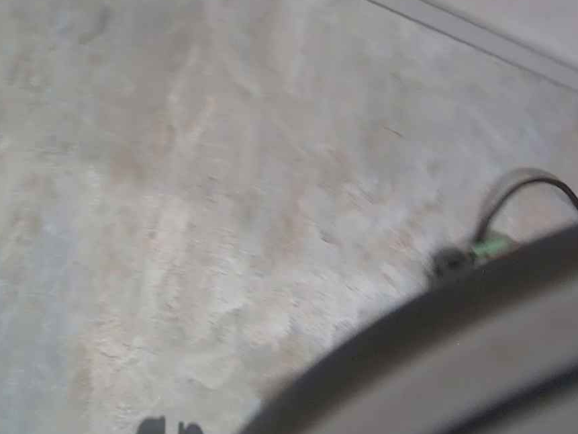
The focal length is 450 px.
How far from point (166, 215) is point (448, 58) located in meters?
0.278

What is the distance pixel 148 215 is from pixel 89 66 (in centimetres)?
10.4

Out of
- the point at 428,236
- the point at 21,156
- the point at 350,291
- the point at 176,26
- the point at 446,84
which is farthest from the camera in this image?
the point at 446,84

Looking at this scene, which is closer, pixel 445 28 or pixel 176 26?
pixel 176 26

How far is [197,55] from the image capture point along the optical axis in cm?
31.7

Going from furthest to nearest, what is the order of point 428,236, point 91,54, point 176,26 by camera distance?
point 428,236 > point 176,26 > point 91,54

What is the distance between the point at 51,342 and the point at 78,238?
0.200 ft

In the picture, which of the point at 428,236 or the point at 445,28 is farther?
the point at 445,28

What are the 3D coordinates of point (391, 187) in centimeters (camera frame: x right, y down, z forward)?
(7.3, -2.2, 38.4)

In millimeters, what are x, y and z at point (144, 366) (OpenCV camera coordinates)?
(-92, 90, 281)

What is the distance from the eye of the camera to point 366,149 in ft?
1.237

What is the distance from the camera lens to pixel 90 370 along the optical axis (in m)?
0.264

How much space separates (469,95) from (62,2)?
0.340 metres

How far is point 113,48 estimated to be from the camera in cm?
28.7

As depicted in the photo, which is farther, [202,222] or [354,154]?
[354,154]

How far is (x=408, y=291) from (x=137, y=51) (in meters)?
0.262

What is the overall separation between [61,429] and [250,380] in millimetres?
124

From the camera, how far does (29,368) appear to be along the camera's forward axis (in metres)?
0.247

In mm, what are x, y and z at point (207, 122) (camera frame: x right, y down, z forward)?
(-59, -62, 316)

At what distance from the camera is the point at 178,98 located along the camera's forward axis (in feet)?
1.007

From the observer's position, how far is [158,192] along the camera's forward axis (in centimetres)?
29.4

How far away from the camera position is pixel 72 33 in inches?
10.80

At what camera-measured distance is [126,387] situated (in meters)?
0.274
